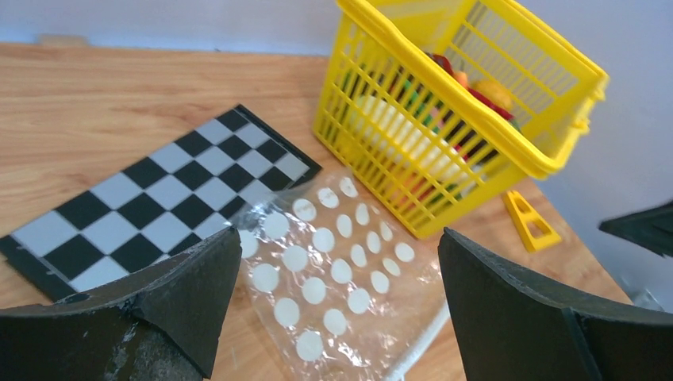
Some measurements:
| the spot at (x=549, y=93) depth | 65 cm |
| depth offset the spot at (x=620, y=38) relative to the spot at (x=461, y=336) | 54 cm |
| the spot at (x=93, y=123) depth value | 44 cm |
| front-most of the spot at (x=380, y=277), the spot at (x=517, y=351) | the spot at (x=517, y=351) |
